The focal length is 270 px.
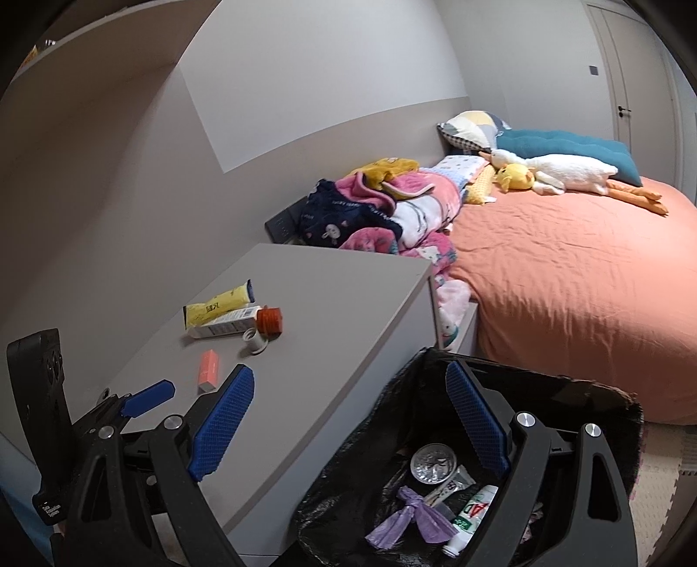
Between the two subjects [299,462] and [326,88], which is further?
[326,88]

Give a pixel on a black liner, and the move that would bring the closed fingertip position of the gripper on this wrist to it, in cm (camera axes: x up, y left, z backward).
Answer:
(392,401), offset (-11.4, -5.8, -22.0)

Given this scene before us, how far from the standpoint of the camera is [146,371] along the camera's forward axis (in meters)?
0.404

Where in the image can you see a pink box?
(208,369)

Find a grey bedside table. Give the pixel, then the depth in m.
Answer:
[340,297], 0.391 m

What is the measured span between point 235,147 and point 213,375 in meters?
0.556

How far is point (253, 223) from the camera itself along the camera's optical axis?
26.38 inches

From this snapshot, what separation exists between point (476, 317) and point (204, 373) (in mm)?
699

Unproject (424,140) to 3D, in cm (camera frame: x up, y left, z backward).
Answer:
(87.0, -42.2, -130.1)

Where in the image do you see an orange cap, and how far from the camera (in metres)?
(269, 319), 0.350 metres

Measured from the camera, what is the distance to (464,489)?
13.36 inches

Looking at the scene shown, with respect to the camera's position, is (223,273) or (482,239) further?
(482,239)

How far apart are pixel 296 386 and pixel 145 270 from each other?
1.519 feet

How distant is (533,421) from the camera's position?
0.066 meters

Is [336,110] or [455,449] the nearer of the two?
[455,449]

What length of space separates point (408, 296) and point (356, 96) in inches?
36.60

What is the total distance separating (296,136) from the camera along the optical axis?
0.702 metres

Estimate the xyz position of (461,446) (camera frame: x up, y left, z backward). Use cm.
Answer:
(-27.8, -20.2, -39.8)

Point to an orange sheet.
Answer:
(566, 284)

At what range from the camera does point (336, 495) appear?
273 mm

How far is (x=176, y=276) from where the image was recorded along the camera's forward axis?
1.750 ft

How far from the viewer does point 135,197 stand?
0.410 meters

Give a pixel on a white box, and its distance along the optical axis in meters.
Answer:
[225, 325], 0.399 meters
